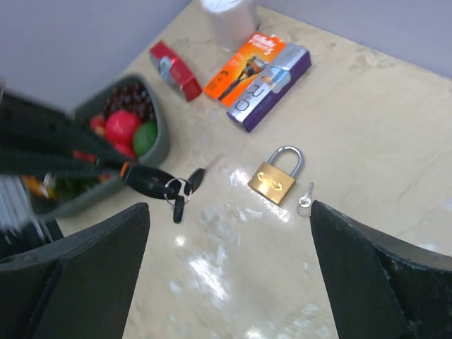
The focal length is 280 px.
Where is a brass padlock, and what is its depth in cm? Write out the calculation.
Pixel: (269, 181)
Edge pixels: (263, 194), (295, 147)
Span in pixels = sqrt((295 - 263)^2 + (194 - 147)^2) = 57 px
Actual span: about 10.1 cm
Distance from the camera = focal length * actual span / span in pixels = 280 * 10.1 / 57 = 49.6 cm
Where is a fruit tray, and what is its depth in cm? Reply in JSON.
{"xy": [101, 105], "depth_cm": 66.8}
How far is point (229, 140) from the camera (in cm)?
54.7
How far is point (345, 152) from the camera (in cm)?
45.7
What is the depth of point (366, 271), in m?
0.09
